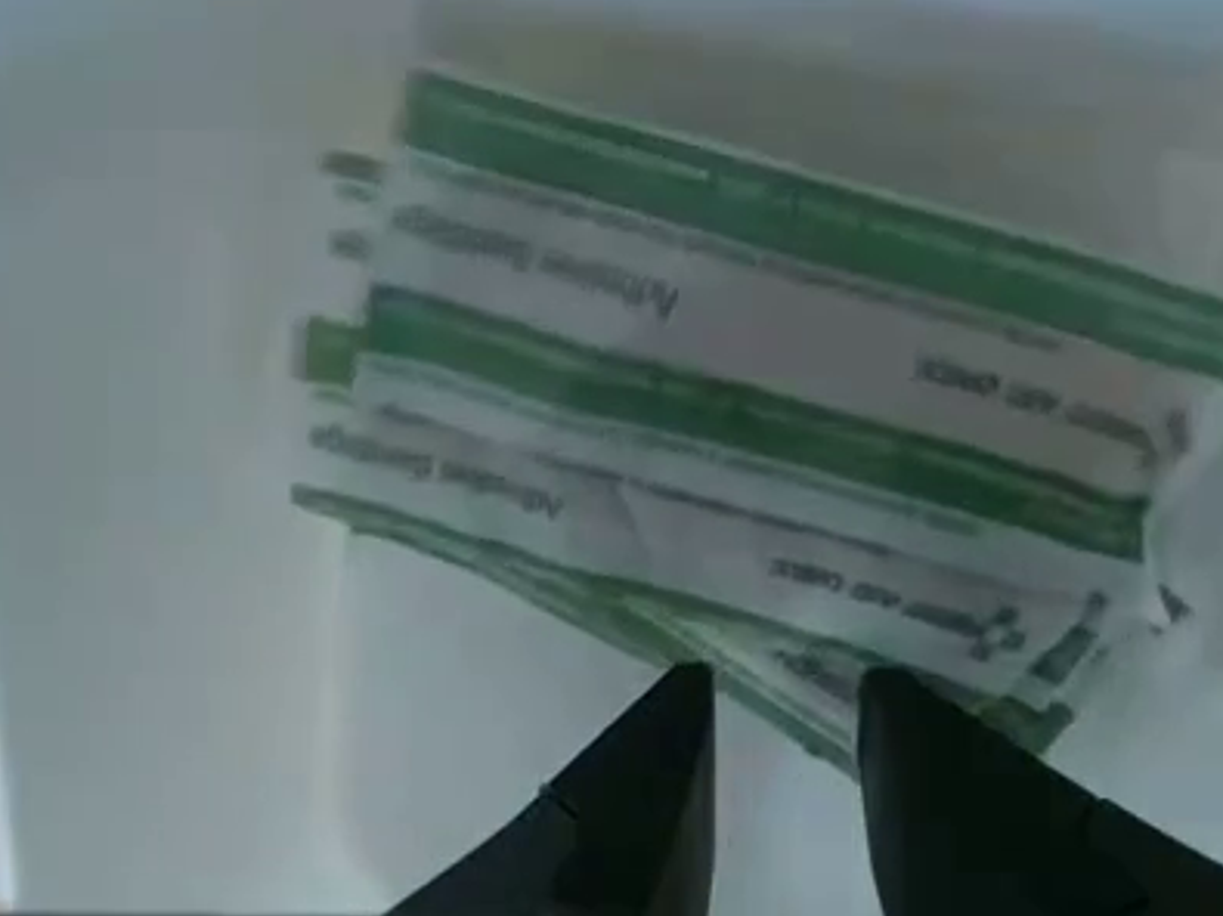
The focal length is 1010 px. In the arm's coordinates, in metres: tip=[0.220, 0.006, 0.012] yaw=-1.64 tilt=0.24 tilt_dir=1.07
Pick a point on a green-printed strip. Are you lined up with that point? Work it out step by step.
Green-printed strip: pixel (843, 230)
Spot straight below the gripper: (814, 686)
Gap right in the picture ≈ 0.002 m
Gap up in the picture ≈ 0.052 m
Picture right, in the arm's axes = (cos(yaw), sin(yaw)) = (cos(-1.64), sin(-1.64)) = (-0.069, -0.998)
Picture up, in the arm's axes = (-sin(yaw), cos(yaw)) = (0.998, -0.069)
Move = gap right × picture right + gap up × picture up = 0.002 × (-0.069, -0.998) + 0.052 × (0.998, -0.069) = (0.052, -0.006) m
New position = tip + move = (0.220, 0.006) + (0.052, -0.006) = (0.272, 0.000) m
Length of the move = √(0.052² + (-0.006)²) = 0.052 m
Lined up (within 0.02 m)? 0.052 ≥ 0.02, so no
